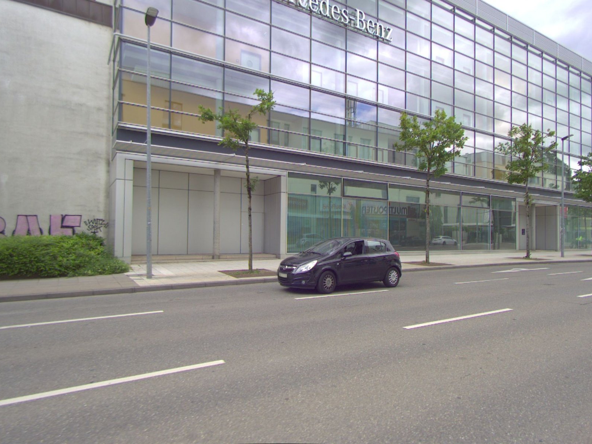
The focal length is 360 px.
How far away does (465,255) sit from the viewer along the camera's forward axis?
22.6 metres

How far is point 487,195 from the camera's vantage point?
28.3m

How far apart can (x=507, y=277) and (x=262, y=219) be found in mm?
11777

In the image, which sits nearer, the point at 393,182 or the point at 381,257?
the point at 381,257

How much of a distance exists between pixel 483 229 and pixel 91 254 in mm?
26480

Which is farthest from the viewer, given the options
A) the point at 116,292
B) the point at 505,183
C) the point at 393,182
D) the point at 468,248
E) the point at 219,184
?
the point at 505,183

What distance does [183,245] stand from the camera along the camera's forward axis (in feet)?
57.8

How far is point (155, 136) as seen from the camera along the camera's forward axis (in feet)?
49.9

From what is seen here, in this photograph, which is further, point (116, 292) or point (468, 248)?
point (468, 248)

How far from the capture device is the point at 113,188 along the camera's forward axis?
1433cm

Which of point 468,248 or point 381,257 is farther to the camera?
point 468,248

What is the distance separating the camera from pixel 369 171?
1952 cm

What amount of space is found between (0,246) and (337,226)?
14907 mm

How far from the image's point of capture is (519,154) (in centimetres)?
2377

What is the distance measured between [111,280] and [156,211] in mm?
6926

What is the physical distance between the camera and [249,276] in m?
11.9

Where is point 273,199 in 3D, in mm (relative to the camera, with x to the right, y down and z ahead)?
(-1156, -1110, 18724)

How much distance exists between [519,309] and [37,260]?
12.9 m

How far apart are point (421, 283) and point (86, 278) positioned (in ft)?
33.3

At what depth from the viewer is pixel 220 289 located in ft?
33.0

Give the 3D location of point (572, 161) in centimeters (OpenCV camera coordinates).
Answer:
(2135, -450, 2900)

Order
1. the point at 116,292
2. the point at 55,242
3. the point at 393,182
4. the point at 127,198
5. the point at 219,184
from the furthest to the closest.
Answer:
1. the point at 393,182
2. the point at 219,184
3. the point at 127,198
4. the point at 55,242
5. the point at 116,292

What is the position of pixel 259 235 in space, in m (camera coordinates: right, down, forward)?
(-2.03, 0.71, 19.86)
